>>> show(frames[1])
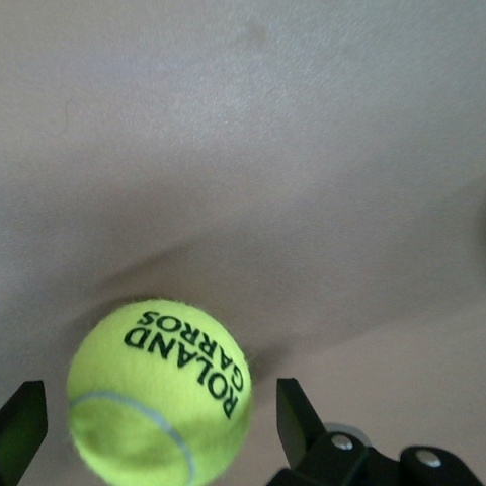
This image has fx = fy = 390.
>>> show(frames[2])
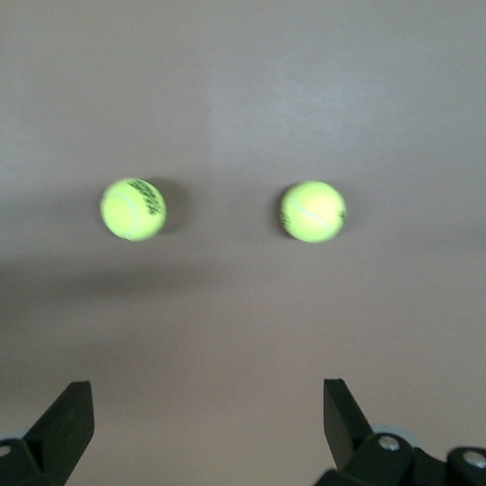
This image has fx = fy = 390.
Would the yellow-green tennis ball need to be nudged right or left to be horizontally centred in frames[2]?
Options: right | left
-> right
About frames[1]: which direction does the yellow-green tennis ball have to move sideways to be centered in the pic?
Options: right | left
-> right
